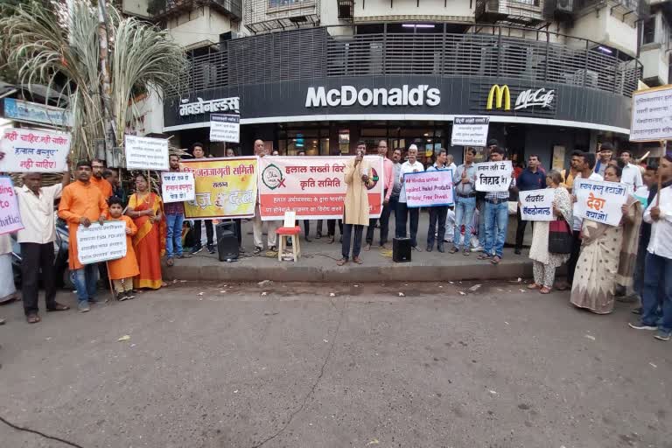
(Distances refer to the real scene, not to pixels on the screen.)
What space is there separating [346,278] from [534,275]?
9.73 feet

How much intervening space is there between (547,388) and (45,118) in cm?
846

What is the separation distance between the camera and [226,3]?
17.3m

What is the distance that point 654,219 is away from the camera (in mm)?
3889

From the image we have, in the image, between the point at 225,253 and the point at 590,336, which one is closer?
the point at 590,336

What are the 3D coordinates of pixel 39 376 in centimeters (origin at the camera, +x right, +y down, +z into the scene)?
(-270, 139, 308)

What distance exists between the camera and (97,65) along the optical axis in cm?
622

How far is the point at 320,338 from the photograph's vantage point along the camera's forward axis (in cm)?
370

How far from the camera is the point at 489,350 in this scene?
3.44 meters

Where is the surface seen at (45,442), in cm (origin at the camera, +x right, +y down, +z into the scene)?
(-197, 148, 229)

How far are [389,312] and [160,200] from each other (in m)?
4.12

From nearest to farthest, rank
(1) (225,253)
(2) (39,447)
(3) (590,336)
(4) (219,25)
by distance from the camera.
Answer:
(2) (39,447)
(3) (590,336)
(1) (225,253)
(4) (219,25)

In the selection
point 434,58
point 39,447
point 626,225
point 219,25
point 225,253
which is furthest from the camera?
point 219,25

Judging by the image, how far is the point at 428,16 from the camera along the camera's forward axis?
1395cm

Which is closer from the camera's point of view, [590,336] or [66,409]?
[66,409]

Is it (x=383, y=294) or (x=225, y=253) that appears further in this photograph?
(x=225, y=253)

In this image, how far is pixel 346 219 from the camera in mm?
5879

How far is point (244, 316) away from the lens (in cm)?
430

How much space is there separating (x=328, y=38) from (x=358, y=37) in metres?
1.16

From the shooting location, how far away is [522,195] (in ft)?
18.1

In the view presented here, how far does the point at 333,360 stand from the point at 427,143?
42.5ft

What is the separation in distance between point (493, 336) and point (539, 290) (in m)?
2.05

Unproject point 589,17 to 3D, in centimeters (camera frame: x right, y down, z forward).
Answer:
(1185, -964, 1582)
